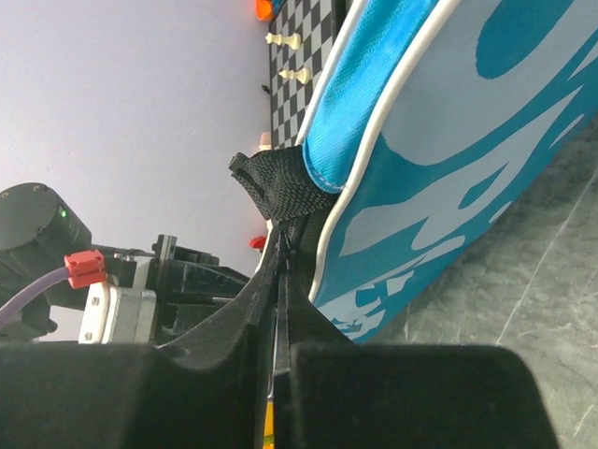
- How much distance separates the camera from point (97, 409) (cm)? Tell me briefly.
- About 3.0 cm.
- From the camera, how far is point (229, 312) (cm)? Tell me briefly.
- Looks like 9.7 cm.
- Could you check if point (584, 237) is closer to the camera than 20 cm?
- no
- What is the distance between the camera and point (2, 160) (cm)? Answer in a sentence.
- It's roughly 74.3 cm from the lens.
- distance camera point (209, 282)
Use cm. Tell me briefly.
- About 30.9 cm.
